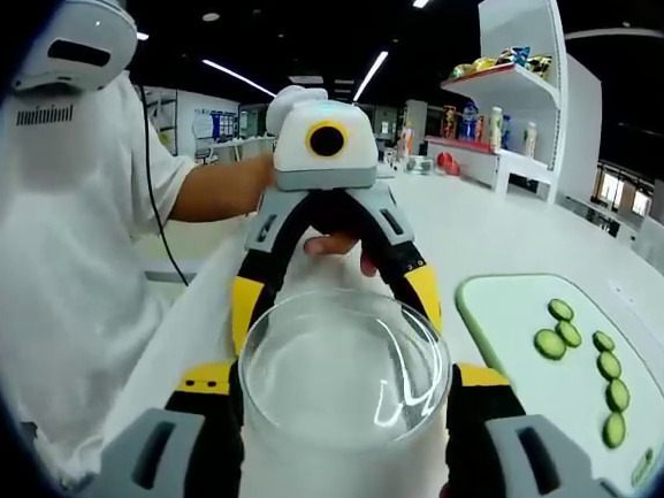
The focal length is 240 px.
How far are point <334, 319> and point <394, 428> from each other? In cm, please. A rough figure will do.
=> ~8 centimetres.
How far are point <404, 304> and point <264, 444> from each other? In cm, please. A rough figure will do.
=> ~11 centimetres.
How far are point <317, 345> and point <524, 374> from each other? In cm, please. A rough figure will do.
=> ~14 centimetres.
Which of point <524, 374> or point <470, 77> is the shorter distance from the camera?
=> Point <524, 374>.
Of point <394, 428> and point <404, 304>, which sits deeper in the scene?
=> Point <404, 304>.
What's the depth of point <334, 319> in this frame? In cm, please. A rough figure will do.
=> ~15 centimetres.
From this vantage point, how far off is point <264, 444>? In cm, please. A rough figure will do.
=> ~8 centimetres.
